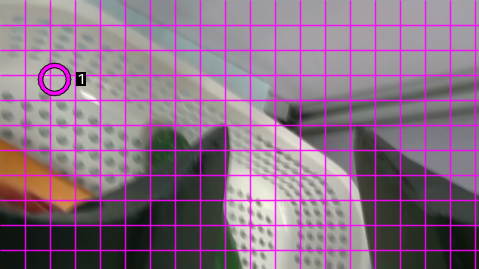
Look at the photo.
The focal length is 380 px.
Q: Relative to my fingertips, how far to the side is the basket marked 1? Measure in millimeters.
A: 170 mm left
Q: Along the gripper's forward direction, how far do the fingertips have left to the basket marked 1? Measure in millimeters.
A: 94 mm
